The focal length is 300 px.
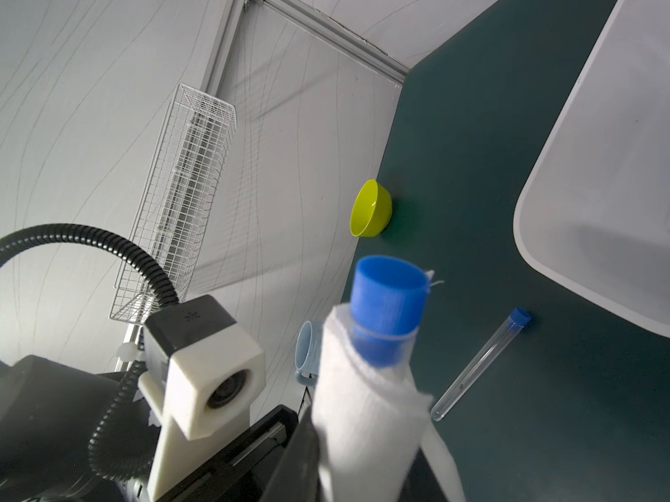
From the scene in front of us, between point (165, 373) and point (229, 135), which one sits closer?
point (165, 373)

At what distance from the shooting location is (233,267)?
0.673 meters

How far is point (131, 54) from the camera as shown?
579mm

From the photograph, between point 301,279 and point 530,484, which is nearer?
point 530,484

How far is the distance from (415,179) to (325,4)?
38.8cm

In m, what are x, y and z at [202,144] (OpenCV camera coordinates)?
(-0.261, -0.196, 0.613)

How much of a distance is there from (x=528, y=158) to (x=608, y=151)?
9.4cm

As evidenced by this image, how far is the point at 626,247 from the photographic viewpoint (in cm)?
22.4

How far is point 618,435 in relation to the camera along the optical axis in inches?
7.91

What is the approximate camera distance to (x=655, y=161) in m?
0.223

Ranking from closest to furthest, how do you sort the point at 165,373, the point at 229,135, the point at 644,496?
the point at 165,373 < the point at 644,496 < the point at 229,135

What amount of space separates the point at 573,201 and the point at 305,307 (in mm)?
570

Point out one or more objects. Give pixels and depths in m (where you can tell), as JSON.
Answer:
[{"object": "pale blue cup", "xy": [306, 355], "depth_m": 0.583}, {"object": "white cloth", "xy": [364, 421]}]

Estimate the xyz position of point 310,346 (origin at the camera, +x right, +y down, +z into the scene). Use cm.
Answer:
(-4.5, 16.9, 58.1)

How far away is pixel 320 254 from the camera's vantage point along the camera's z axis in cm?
72.3

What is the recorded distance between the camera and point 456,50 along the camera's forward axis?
0.547 meters

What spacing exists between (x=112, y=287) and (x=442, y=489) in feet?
2.280

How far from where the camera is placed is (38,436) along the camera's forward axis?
163 millimetres
